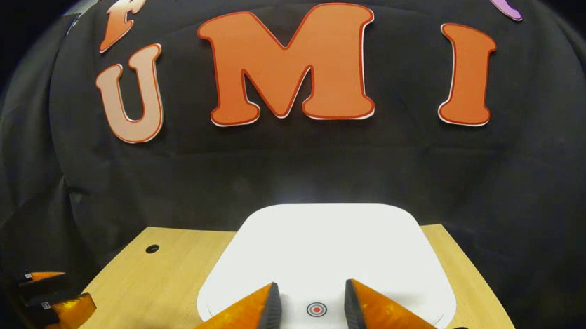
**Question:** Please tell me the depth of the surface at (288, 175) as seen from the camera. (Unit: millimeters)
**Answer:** Around 536 mm.

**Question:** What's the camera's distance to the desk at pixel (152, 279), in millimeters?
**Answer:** Around 465 mm.

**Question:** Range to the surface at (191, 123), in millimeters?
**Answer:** Around 510 mm.

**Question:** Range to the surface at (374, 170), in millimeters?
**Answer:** Around 486 mm.

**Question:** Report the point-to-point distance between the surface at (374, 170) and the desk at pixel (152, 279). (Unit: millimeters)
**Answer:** Around 683 mm.

